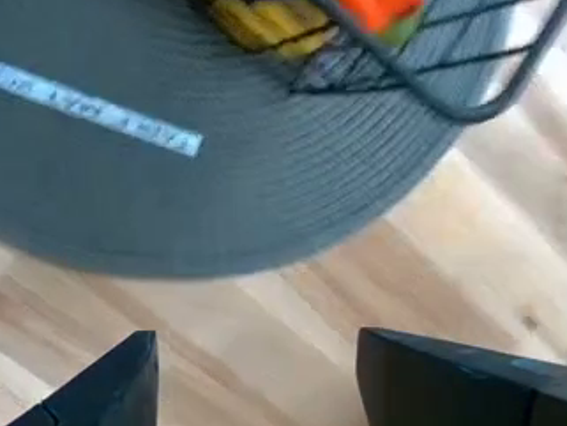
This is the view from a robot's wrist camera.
Does pixel (415, 357) or pixel (292, 85) sit farther from the camera?
1: pixel (292, 85)
2: pixel (415, 357)
1
Does pixel (288, 55) or pixel (4, 68) sit farther from the camera?
1: pixel (4, 68)
2: pixel (288, 55)
2
Does pixel (315, 281) or pixel (80, 186) sit farther from the camera?
1: pixel (315, 281)
2: pixel (80, 186)
1
distance from camera to pixel (267, 144)?
1: 11.3in
2: 7.4in
1
Pixel (292, 85) from pixel (267, 144), distance?
1: 0.8in
2: 1.2in
2
